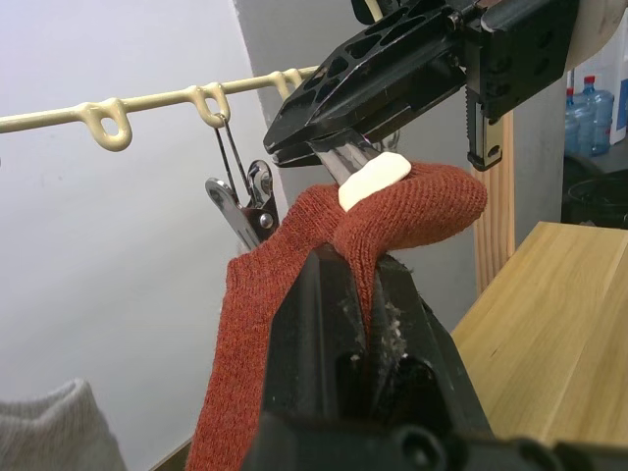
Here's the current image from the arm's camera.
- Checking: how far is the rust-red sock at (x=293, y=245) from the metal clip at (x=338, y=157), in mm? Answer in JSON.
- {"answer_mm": 29}
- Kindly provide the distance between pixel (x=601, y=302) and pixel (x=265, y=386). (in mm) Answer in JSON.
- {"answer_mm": 371}
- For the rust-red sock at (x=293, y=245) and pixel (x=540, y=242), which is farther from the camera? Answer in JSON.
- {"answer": "pixel (x=540, y=242)"}
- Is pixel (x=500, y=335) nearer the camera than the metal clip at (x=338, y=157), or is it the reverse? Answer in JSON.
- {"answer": "metal clip at (x=338, y=157)"}
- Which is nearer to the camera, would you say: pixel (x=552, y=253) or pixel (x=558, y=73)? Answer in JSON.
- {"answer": "pixel (x=558, y=73)"}
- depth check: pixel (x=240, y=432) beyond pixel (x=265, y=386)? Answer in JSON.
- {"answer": true}
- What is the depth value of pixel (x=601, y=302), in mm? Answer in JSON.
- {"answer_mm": 328}
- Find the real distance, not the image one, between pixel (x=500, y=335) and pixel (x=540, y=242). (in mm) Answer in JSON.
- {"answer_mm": 170}
